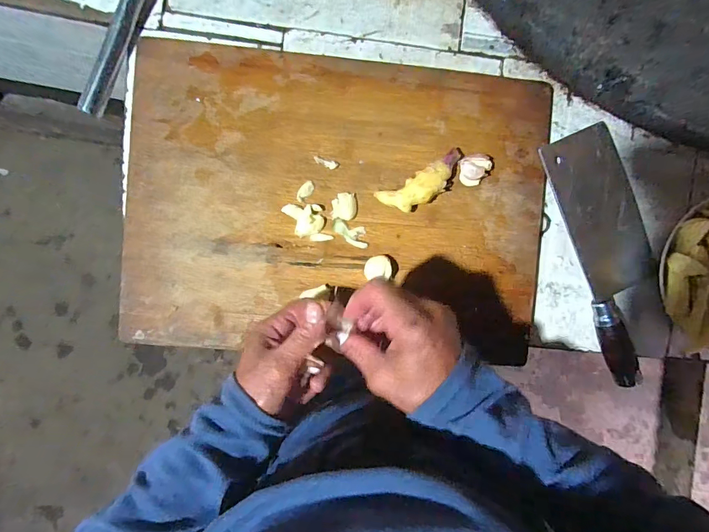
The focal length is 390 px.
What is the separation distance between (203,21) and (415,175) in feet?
0.930

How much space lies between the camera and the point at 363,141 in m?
0.418

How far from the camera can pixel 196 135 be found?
0.408 meters

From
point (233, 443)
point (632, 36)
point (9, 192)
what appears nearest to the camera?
point (233, 443)

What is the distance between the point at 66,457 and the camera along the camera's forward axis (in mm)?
1222

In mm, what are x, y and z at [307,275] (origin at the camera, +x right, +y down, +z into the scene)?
(-52, 10, 425)

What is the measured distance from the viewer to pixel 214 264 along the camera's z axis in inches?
16.39

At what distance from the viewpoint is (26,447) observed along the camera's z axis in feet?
3.966

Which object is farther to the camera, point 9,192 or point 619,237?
point 9,192

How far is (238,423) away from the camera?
30.7 centimetres

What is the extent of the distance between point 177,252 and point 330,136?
0.205m

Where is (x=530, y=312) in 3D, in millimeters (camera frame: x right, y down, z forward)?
(200, 53, 439)

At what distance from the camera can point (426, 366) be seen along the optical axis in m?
0.278

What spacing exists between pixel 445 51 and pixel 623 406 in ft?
4.560

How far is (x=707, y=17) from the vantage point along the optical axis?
36.9cm

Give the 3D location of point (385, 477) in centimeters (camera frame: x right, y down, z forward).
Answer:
(1.9, 12.8, 23.5)

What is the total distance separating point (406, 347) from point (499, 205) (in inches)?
9.16

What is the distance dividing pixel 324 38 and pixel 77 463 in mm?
1439

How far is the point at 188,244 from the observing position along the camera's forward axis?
41.2cm

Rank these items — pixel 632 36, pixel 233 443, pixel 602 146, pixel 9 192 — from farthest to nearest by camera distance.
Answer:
1. pixel 9 192
2. pixel 602 146
3. pixel 632 36
4. pixel 233 443

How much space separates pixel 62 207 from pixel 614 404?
1.942 m

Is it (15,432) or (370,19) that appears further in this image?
(15,432)
